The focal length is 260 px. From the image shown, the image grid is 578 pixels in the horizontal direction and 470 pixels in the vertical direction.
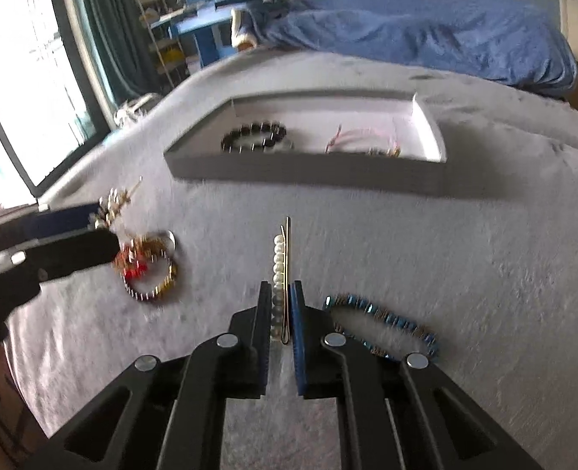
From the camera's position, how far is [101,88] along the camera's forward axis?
4.464 feet

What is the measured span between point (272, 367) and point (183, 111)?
1.705ft

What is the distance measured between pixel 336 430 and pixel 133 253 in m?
0.209

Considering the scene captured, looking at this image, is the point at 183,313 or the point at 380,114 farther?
the point at 380,114

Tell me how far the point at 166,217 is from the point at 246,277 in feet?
0.396

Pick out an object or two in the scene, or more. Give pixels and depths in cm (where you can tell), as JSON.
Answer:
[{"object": "blue bead bracelet", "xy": [384, 327]}, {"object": "straight pearl hairpin", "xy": [280, 263], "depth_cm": 13.1}, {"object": "window", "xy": [17, 88]}]

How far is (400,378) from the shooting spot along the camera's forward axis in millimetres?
66

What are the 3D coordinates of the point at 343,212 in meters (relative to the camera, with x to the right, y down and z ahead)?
(0.045, -0.019, 0.212)

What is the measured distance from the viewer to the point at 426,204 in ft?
0.674

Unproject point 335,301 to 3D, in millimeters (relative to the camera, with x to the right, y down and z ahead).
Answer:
(29, 41, 157)

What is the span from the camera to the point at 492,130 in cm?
29.4

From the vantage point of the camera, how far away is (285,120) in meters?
0.356

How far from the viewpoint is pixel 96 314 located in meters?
0.167

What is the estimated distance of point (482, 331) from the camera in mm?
122

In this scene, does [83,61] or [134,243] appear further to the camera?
[83,61]

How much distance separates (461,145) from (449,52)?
664 mm

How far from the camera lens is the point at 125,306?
173 mm

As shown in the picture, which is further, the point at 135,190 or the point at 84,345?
the point at 135,190
